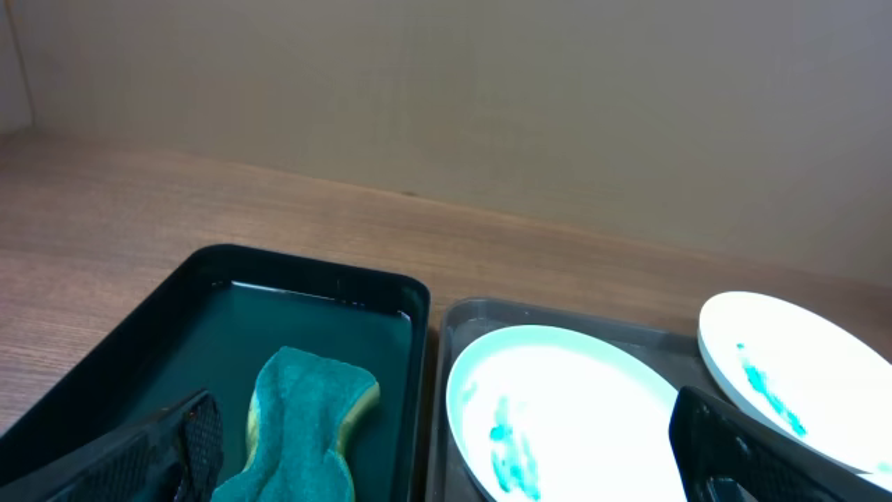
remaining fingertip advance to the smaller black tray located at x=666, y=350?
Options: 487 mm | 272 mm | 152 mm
272 mm
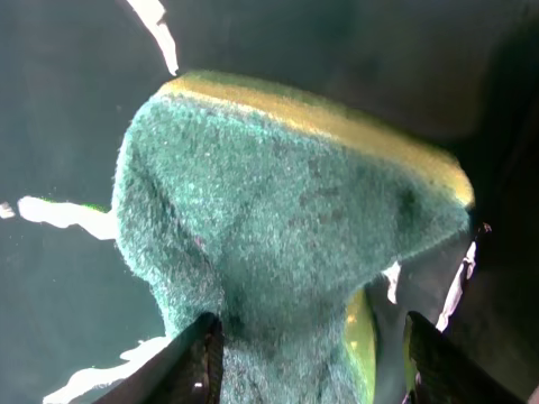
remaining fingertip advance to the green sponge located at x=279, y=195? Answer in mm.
8 mm
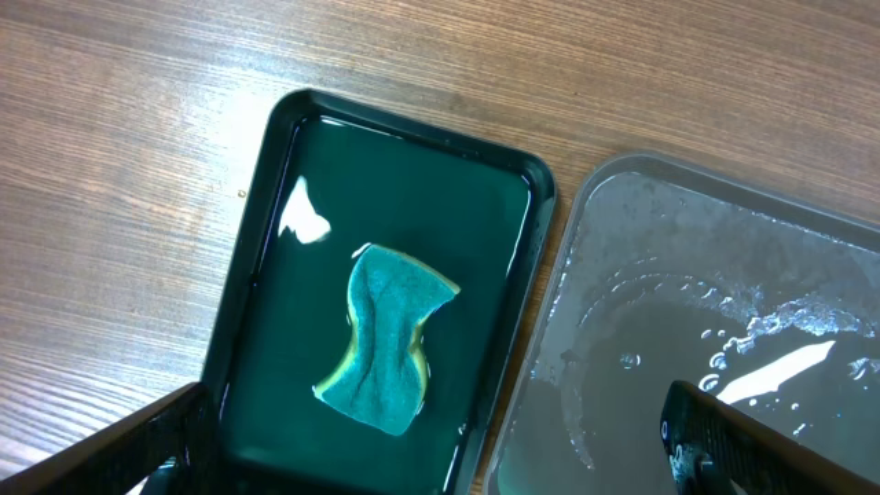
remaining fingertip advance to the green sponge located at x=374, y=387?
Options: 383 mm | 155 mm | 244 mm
155 mm
